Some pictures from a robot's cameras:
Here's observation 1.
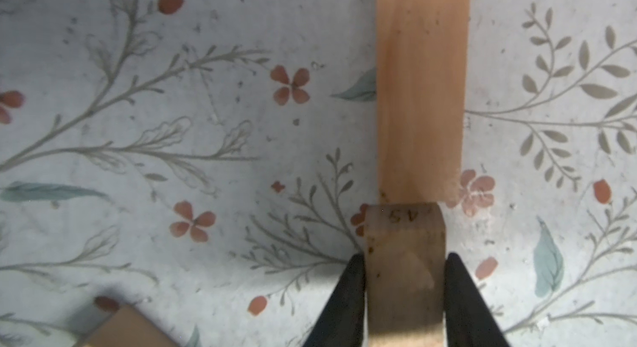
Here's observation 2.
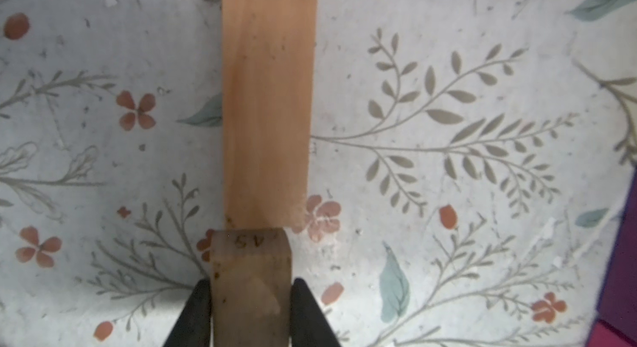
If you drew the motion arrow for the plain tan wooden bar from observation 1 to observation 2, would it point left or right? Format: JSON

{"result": "left"}

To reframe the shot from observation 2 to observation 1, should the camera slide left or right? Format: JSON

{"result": "left"}

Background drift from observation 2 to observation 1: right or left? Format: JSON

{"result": "right"}

